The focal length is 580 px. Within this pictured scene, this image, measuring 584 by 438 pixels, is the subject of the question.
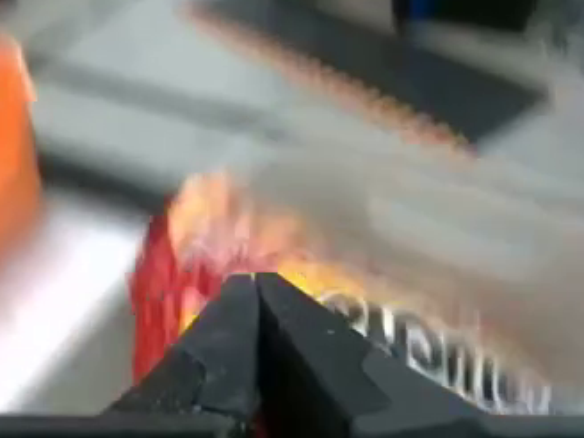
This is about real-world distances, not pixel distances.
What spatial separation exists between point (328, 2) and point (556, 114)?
1.005 meters

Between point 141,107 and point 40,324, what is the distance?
1695 mm

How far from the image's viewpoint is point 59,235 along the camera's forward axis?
277mm

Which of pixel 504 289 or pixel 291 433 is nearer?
pixel 291 433

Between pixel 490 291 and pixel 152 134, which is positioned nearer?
pixel 490 291

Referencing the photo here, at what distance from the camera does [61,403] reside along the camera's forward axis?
0.214 m

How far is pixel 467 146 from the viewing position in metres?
1.700

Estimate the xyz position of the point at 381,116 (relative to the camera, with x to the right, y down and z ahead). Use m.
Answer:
(0.263, -0.312, 1.799)

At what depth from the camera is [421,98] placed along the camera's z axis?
6.123 ft

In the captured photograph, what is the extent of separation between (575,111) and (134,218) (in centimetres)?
180.7

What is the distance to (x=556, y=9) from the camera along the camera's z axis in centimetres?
221.7

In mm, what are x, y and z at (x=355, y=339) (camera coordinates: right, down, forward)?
(8, 16, 79)

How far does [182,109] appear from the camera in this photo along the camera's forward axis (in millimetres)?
1828

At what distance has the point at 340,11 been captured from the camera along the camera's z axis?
7.511ft

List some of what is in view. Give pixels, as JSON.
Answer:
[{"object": "red roast-beef packet", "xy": [161, 291]}]

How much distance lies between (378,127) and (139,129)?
0.730 m

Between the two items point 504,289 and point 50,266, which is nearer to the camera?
point 504,289

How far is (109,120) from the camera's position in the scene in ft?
5.879
